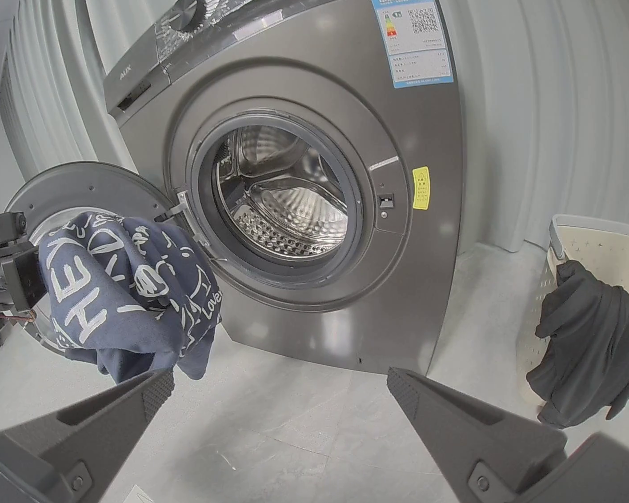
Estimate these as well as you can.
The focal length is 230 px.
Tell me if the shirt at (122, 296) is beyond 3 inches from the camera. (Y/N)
Y

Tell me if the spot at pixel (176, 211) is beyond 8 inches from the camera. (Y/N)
Y

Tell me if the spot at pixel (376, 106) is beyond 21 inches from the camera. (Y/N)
N

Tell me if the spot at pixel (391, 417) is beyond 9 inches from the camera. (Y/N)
Y

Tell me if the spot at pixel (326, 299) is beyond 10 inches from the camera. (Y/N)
Y

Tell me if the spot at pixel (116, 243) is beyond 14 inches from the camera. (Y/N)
N

